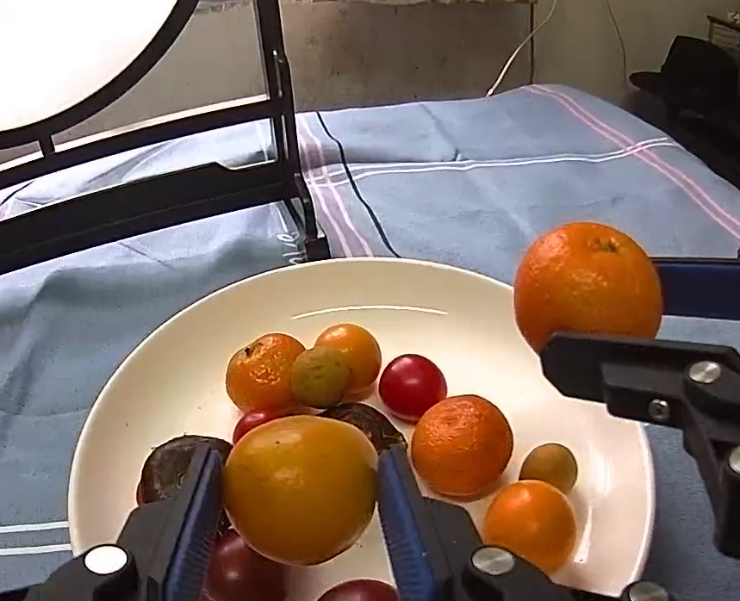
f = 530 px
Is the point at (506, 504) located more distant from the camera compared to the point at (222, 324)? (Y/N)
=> N
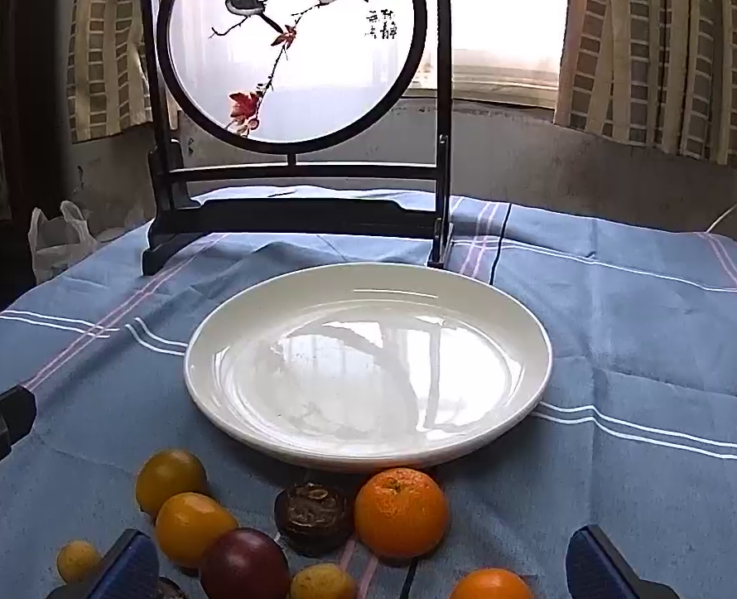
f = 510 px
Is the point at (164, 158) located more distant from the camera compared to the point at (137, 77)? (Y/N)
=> N
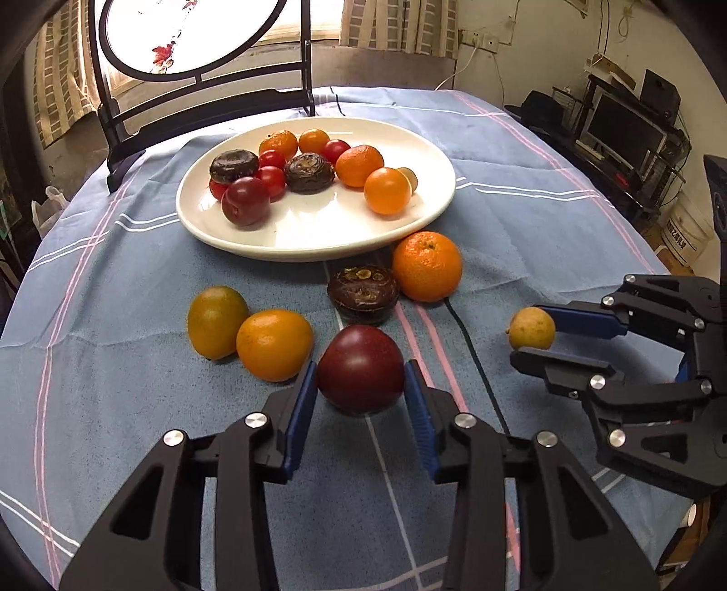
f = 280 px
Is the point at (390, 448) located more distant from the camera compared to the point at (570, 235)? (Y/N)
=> N
